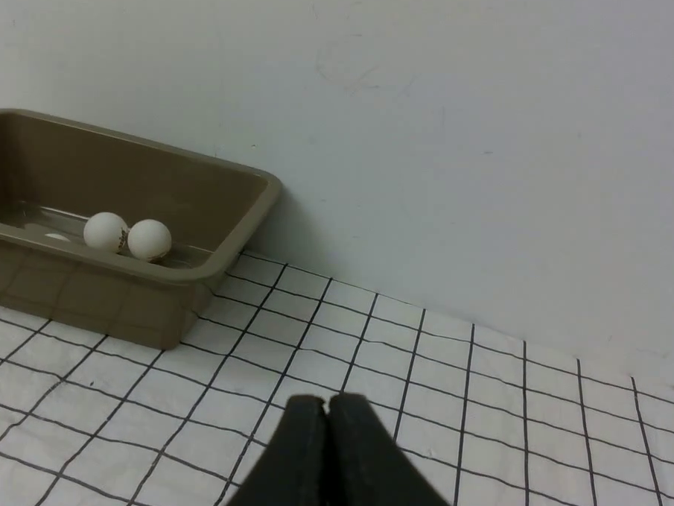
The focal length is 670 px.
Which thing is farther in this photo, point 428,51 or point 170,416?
point 428,51

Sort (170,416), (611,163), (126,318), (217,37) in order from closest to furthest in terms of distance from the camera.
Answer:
(170,416) < (126,318) < (611,163) < (217,37)

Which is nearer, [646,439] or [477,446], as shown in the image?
[477,446]

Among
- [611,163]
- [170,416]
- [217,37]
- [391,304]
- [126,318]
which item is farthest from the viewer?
[391,304]

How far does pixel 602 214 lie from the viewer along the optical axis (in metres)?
0.577

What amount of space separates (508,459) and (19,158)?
53.8cm

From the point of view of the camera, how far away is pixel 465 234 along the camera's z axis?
24.44 inches

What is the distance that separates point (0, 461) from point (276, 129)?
0.368 meters

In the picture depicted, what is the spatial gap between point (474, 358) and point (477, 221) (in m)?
0.122

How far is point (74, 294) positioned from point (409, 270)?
0.308 m

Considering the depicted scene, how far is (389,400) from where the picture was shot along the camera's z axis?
1.743ft

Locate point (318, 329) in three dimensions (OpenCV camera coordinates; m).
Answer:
(-0.017, 0.068, 0.602)

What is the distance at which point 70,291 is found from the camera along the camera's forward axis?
1.663 ft

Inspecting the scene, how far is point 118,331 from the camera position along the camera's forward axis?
52.5cm

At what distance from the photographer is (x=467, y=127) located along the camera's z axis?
1.903ft

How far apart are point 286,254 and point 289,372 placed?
181 millimetres

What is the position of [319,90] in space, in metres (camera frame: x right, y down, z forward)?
(-0.015, -0.145, 0.606)

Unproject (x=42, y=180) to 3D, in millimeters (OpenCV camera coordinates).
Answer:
(-300, -74, 680)

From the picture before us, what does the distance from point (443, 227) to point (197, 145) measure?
0.254 meters

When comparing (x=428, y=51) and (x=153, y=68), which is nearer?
(x=428, y=51)

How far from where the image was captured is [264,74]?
61.6 cm

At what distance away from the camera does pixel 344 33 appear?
22.76 inches

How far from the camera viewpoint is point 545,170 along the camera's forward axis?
57.6 cm
